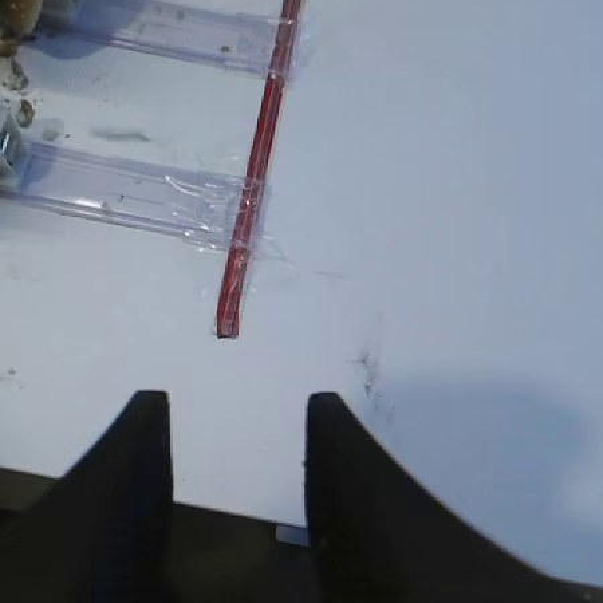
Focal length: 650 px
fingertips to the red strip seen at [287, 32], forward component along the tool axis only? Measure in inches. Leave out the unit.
12
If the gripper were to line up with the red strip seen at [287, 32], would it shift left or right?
right
